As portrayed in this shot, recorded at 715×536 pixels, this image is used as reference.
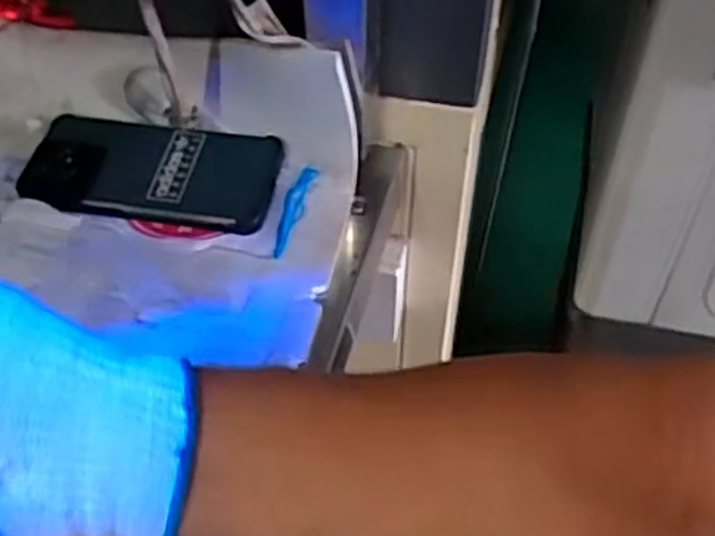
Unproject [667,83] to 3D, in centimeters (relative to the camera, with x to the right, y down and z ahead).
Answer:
(22.6, -13.5, 62.8)

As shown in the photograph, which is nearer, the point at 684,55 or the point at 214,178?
the point at 214,178

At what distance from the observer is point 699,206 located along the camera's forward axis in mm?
692

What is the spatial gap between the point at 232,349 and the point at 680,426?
24.7 cm

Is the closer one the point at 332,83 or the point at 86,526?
the point at 86,526

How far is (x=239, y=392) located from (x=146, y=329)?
0.201 metres

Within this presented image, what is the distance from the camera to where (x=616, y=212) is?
72.3 cm

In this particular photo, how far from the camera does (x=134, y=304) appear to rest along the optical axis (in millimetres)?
491

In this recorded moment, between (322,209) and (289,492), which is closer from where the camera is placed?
(289,492)

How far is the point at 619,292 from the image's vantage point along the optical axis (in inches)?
30.63

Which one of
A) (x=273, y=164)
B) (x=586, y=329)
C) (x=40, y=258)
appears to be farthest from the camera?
(x=586, y=329)

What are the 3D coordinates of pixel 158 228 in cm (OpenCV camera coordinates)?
(-12.7, -2.5, 53.8)

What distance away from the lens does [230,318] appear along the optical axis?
0.491 meters

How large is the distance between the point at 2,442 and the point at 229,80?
360 mm

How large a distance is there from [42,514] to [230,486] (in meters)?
0.062

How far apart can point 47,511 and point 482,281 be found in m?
1.055

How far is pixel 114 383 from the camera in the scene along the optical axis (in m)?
0.275

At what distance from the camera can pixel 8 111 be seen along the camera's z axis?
0.608 metres

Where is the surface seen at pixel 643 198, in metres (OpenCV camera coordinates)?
(0.233, -0.057, 0.698)

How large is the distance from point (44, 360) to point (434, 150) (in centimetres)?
40.3

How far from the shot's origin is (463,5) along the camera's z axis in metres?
0.806

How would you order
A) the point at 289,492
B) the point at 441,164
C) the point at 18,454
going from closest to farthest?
the point at 18,454
the point at 289,492
the point at 441,164

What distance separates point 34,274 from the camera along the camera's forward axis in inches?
19.88
